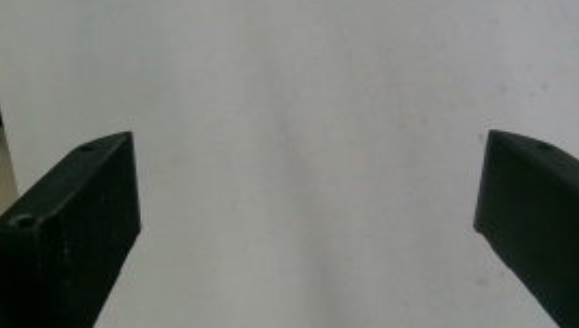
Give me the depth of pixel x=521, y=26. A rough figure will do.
Roughly 24 cm.
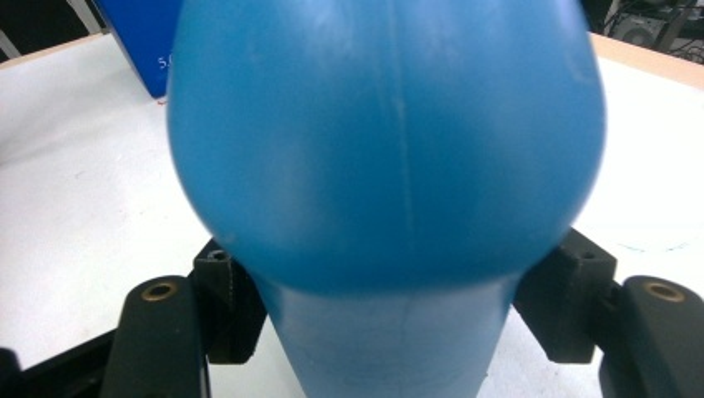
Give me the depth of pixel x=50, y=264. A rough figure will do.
Roughly 22 cm.
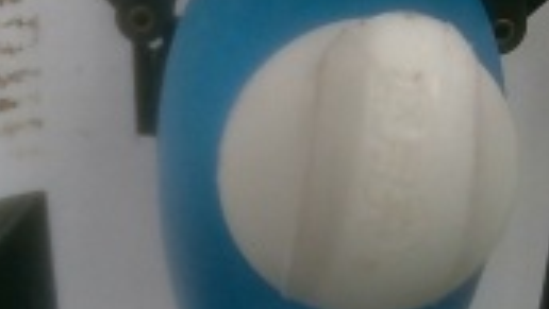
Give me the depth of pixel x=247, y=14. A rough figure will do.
Roughly 9 cm.
